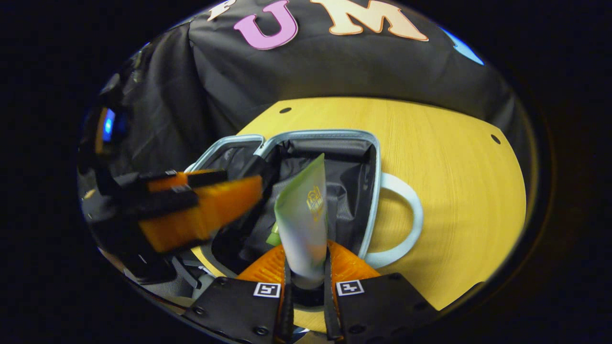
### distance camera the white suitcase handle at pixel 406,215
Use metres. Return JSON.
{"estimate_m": 0.226}

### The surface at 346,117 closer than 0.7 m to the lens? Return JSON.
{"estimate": true}

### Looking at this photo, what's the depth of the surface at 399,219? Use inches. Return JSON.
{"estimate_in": 8.9}

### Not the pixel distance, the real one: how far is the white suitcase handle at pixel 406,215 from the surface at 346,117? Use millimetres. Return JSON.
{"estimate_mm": 379}

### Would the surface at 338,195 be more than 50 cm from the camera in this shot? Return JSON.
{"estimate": false}

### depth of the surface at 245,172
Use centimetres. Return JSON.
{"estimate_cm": 31.4}

